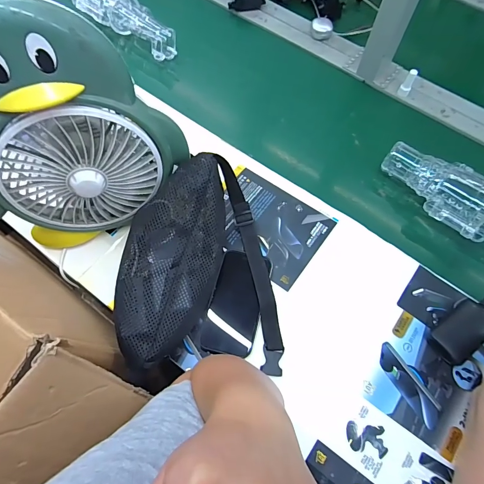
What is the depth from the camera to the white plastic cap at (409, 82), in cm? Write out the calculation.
Edges: (415, 68), (401, 96)
Actual size across the line of sight ~ 5.9 cm
Size in pixels = sqrt((415 - 401)**2 + (96 - 68)**2) = 31 px
Focal length ~ 330 px
Depth = focal length * actual size / size in pixels = 330 * 5.9 / 31 = 62.8 cm
